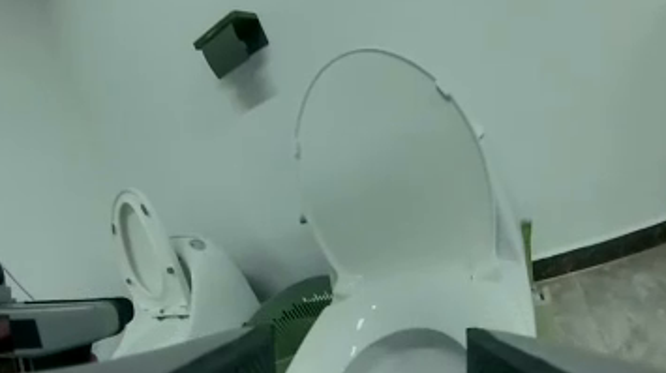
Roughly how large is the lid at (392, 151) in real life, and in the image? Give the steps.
Physical span: about 38.7 cm
Endpoints: (382, 51), (405, 269)
Span in the image = sqrt((405 - 382)^2 + (269 - 51)^2) = 219 px
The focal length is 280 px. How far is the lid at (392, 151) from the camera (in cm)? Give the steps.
Depth = focal length * physical span / span in the image = 280 * 38.7 / 219 = 49.5 cm
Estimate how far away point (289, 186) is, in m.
0.917
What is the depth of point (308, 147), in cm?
53.0
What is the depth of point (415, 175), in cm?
46.8
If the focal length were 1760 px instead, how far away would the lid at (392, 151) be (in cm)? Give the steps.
Depth = focal length * physical span / span in the image = 1760 * 38.7 / 219 = 311.0 cm
